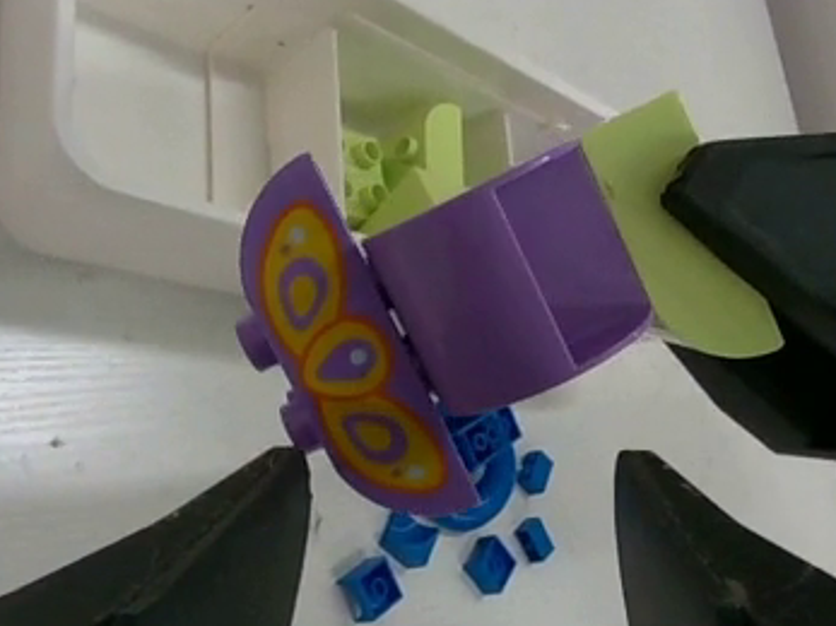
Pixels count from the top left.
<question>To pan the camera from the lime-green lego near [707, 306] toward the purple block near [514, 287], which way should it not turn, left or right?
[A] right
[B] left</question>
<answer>[A]</answer>
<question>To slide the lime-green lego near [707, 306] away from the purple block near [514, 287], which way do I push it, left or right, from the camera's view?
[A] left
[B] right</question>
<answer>[B]</answer>
